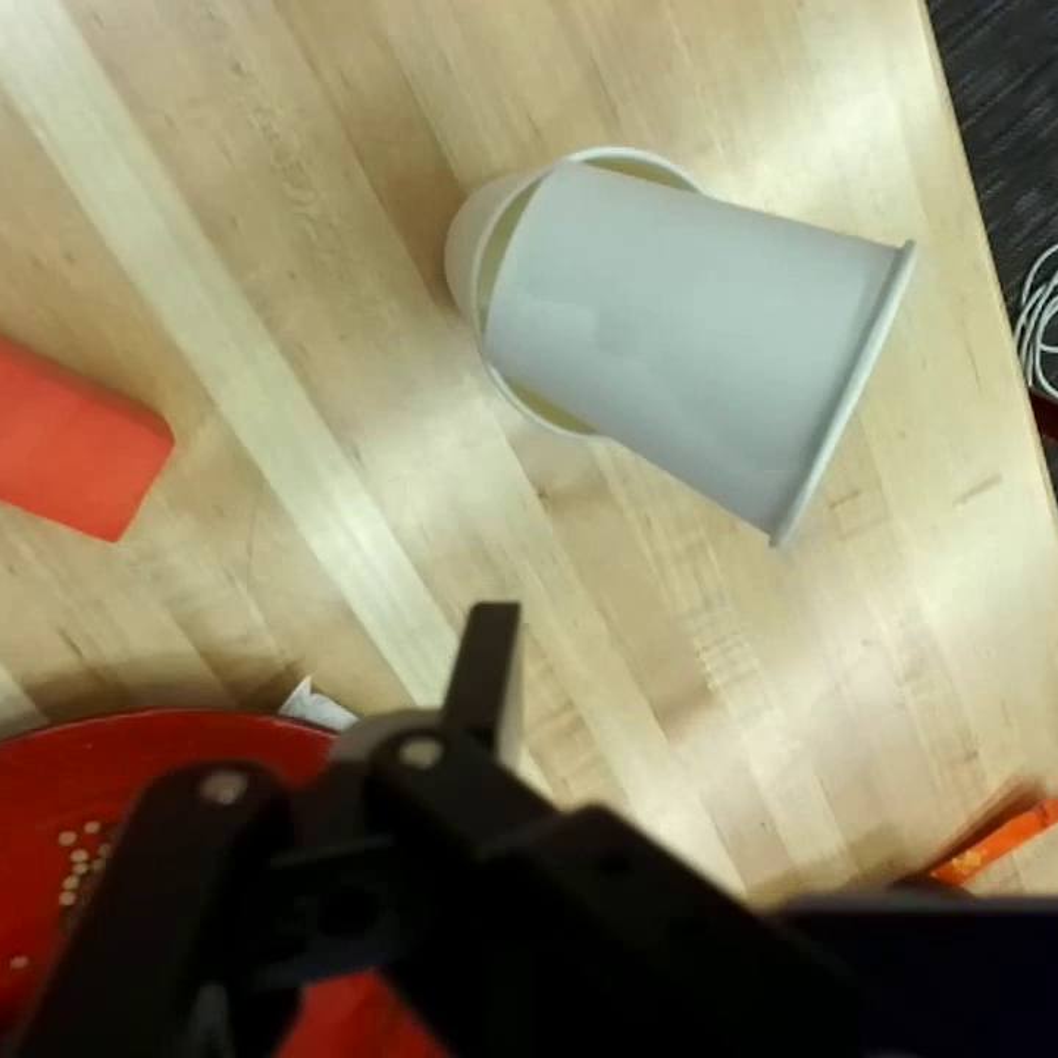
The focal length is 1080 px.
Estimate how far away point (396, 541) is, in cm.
38.9
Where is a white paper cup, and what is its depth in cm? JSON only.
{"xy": [691, 313], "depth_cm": 24.4}
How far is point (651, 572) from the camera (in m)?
0.43
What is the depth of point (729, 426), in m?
0.25
